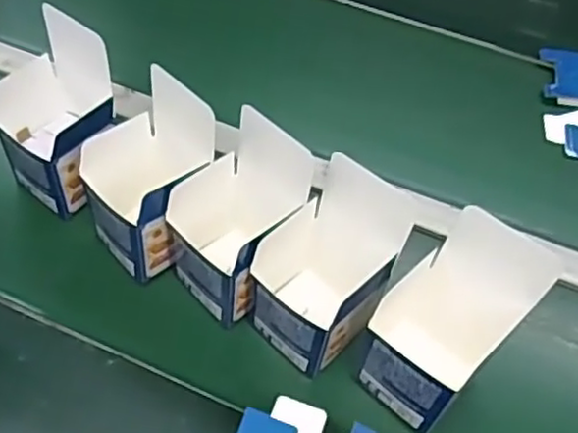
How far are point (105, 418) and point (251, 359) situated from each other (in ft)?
0.455

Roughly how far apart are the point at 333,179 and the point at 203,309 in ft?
0.602

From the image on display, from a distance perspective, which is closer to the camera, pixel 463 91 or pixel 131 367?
pixel 131 367

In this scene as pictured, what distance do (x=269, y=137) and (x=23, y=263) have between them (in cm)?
28.8

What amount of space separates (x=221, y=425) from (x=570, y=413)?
0.987 ft

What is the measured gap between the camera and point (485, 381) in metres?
0.613

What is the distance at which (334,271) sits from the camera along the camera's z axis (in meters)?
0.633

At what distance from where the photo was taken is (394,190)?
21.11 inches

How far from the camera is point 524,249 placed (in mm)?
504

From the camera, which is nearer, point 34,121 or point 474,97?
point 34,121

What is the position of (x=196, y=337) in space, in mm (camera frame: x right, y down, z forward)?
(-85, 111, 618)

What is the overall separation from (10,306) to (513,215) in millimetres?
529

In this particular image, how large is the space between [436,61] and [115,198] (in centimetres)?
42.1

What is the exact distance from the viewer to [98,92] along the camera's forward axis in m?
0.597

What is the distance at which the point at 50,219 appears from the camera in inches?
26.20

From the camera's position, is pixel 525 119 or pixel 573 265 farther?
pixel 525 119

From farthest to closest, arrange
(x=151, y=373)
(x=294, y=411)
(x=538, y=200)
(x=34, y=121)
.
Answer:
(x=538, y=200) > (x=34, y=121) > (x=151, y=373) > (x=294, y=411)

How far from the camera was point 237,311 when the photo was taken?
61.6cm

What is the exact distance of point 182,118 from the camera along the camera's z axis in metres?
0.559

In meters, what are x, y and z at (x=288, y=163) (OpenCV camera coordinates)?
(-0.001, -0.042, 0.538)

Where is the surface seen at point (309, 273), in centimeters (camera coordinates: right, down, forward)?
(1.9, 5.4, 64.8)

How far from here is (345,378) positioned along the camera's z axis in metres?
0.607

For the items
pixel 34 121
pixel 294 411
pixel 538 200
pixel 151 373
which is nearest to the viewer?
pixel 294 411
